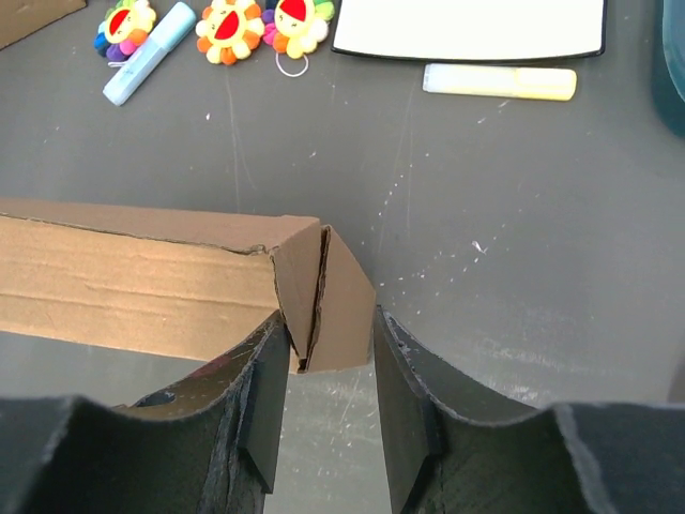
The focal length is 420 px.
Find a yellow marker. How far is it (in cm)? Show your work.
Position in the image: (453, 79)
Edge pixels: (424, 76), (575, 86)
Size in the image = √((575 − 424)² + (86 − 76)²) = 151 px
Real size ≈ 11.6 cm
Depth = focal length × real size / size in the image = 420 × 11.6 / 151 = 32.3 cm
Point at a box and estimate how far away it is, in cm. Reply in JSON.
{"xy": [151, 281], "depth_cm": 17.4}
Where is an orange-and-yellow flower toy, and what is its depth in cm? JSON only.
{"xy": [229, 31], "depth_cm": 38.2}
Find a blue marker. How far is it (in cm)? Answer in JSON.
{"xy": [177, 24], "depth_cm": 39.7}
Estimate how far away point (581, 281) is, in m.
0.314
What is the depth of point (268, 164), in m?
0.376
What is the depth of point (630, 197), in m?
0.316
